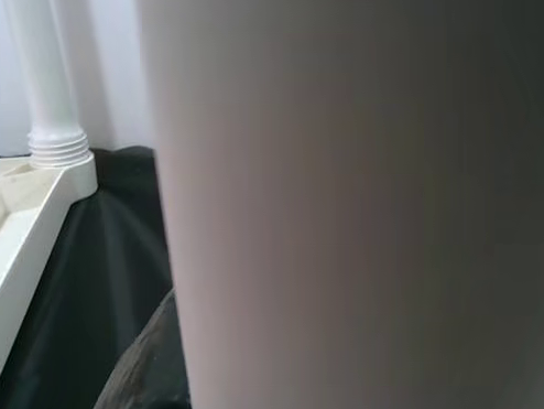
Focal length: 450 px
**Point 387,33 — depth (m)?**
0.044 meters.

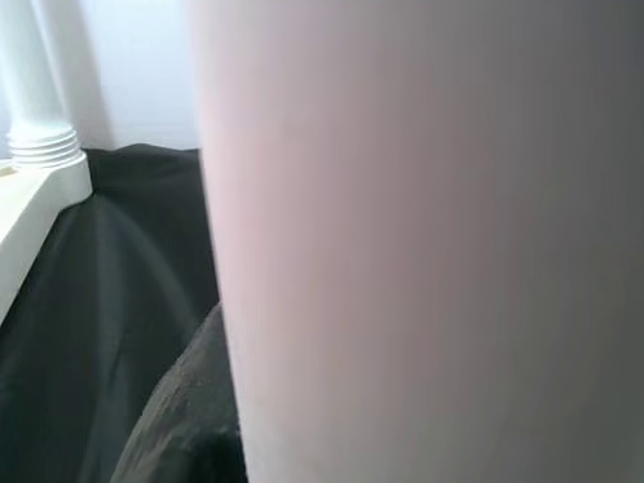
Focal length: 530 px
**Point 308,258 — depth (m)?**
0.052 meters.

